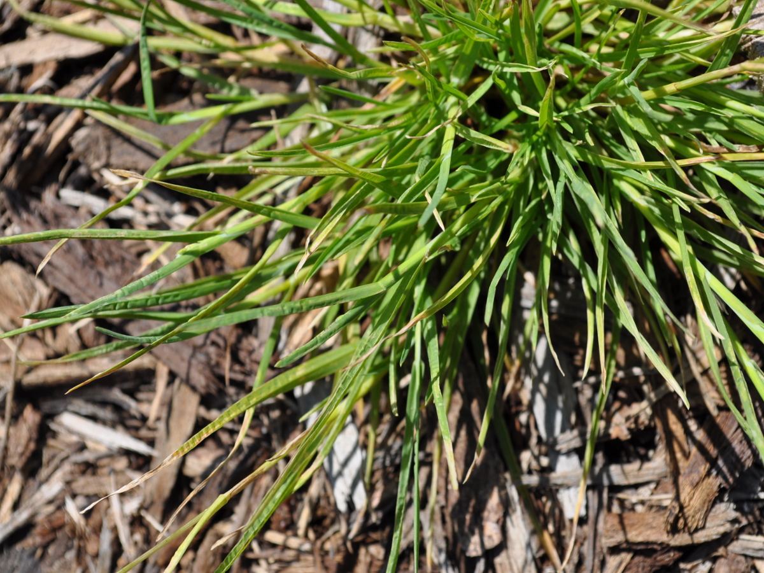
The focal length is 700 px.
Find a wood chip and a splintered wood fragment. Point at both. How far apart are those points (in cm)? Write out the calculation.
Wood chip: pixel (657, 532), depth: about 25.4 cm
Splintered wood fragment: pixel (604, 474), depth: about 26.2 cm
Difference in the image plane: about 2.5 cm
Depth difference = 26.2 - 25.4 = 0.8 cm
Total distance = sqrt(difference in the image plane^2 + depth difference^2) = sqrt(2.5^2 + 0.8^2) = 2.6 cm
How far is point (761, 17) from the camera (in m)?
0.227
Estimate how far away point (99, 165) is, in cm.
29.9
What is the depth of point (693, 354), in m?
0.250
